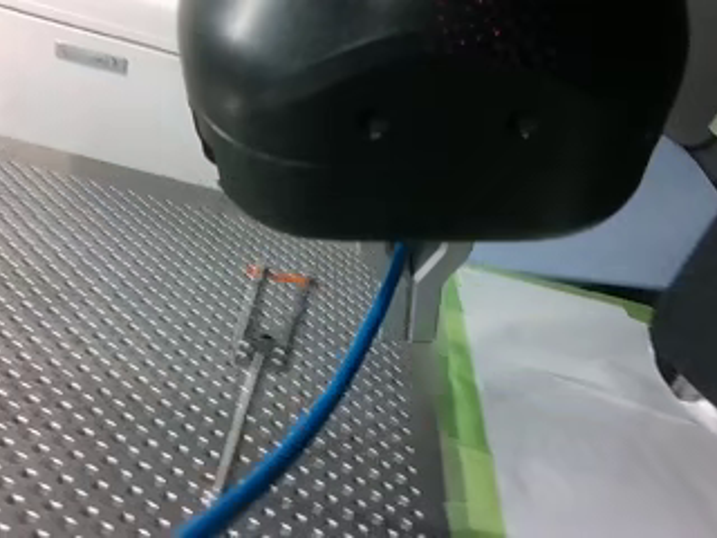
pixel (88, 335) camera depth (cm)	50.9
camera-to-pixel (583, 494) distance (cm)	52.6
real distance pixel (110, 180) to pixel (583, 494) (cm)	56.5
